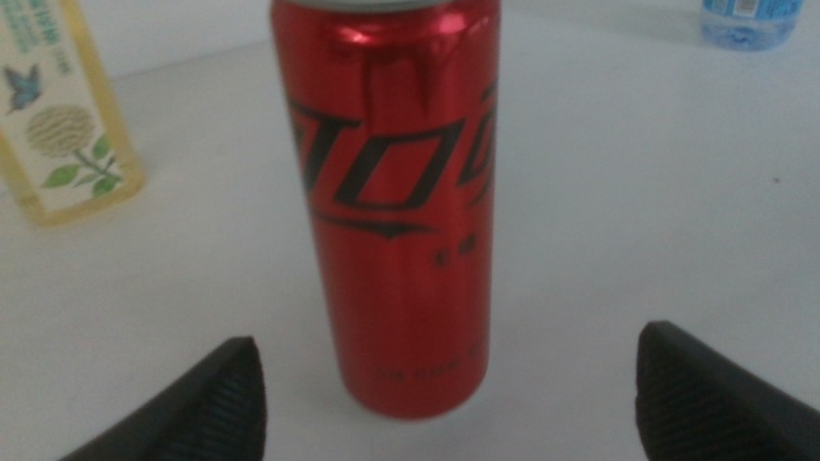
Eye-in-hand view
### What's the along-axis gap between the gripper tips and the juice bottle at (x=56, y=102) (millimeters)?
188mm.

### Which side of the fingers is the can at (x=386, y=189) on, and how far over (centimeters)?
Left: 1.6cm.

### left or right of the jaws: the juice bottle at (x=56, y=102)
Left.

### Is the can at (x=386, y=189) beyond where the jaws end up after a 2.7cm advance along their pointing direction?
Yes.

